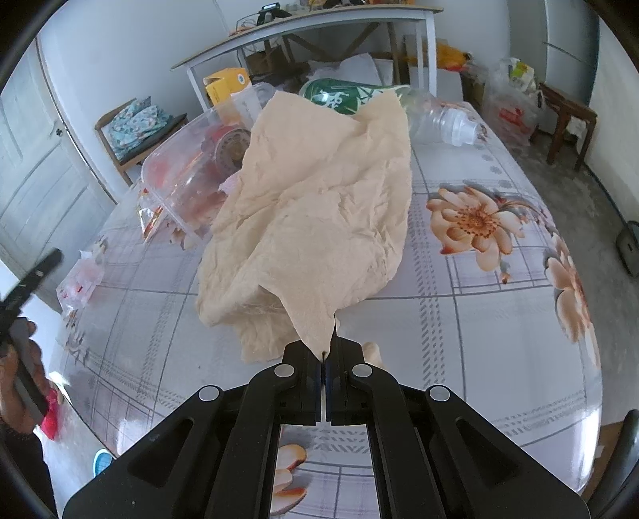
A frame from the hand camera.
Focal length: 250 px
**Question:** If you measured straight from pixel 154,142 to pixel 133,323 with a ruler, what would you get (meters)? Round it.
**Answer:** Approximately 1.14 m

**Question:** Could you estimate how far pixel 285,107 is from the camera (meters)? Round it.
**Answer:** Approximately 0.14 m

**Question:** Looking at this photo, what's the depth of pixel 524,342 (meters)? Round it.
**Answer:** Approximately 0.11 m

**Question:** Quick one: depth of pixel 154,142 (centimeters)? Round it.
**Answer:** Approximately 87 cm

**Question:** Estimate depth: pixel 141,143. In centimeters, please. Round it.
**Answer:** Approximately 96 cm

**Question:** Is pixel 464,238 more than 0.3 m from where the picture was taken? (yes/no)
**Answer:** No

